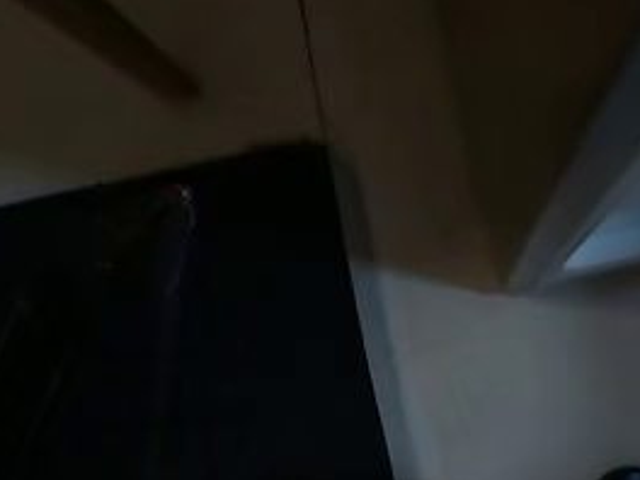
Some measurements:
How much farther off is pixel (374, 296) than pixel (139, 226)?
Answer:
56.5 centimeters
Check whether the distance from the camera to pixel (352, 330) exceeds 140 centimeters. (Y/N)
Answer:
N
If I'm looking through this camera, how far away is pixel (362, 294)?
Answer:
66.2 centimeters
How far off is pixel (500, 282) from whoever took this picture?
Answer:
65.0 centimeters
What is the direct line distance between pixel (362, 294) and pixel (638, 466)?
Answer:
20.9 centimeters
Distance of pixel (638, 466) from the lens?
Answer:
62.3 centimeters
